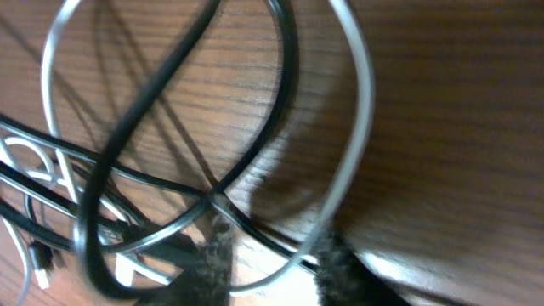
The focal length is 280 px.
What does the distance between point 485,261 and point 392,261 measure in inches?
0.98

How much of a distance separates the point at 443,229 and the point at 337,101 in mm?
48

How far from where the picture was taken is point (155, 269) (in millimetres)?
133

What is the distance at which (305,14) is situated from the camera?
75mm

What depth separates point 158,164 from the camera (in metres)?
0.11

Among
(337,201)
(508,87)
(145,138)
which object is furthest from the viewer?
(145,138)

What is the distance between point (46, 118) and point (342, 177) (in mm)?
141

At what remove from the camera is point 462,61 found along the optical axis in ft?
0.21

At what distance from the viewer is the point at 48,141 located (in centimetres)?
13.2

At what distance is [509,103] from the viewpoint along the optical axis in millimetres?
65

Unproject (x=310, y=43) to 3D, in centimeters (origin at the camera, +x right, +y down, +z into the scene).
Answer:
(1.2, -3.0, 7.7)

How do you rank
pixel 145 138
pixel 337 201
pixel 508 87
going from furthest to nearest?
pixel 145 138 → pixel 337 201 → pixel 508 87

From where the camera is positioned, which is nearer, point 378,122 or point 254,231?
point 378,122

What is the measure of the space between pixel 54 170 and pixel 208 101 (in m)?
0.10

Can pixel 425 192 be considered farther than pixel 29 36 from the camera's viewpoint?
No

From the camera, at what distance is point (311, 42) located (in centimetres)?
7.7

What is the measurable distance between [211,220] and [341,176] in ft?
0.19

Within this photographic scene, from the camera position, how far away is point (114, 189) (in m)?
0.13

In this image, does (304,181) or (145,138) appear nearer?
(304,181)

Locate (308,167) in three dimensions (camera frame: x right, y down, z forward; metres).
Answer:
(0.013, 0.005, 0.089)

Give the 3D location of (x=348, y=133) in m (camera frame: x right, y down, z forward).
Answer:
(0.023, -0.006, 0.081)

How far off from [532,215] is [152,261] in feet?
0.47

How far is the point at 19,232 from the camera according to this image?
0.18m
